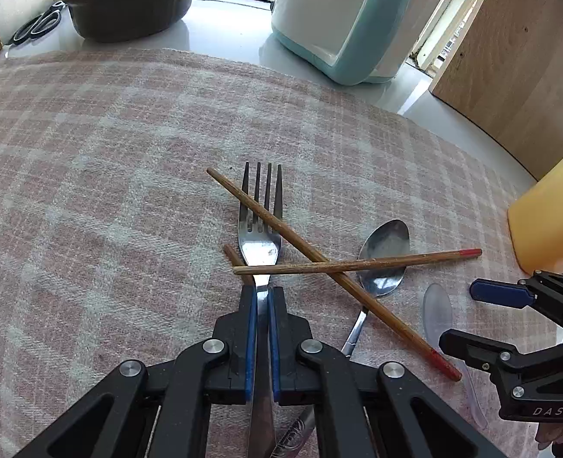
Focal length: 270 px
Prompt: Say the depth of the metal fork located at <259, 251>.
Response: About 139 mm.

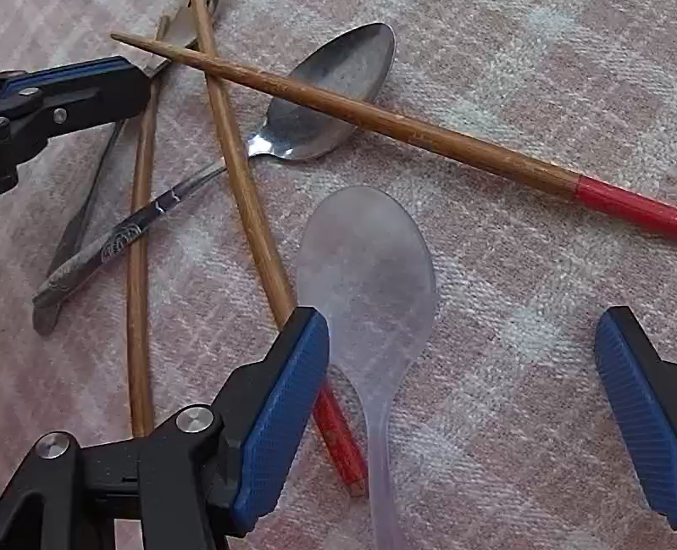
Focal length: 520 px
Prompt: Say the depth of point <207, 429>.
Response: About 84 mm.

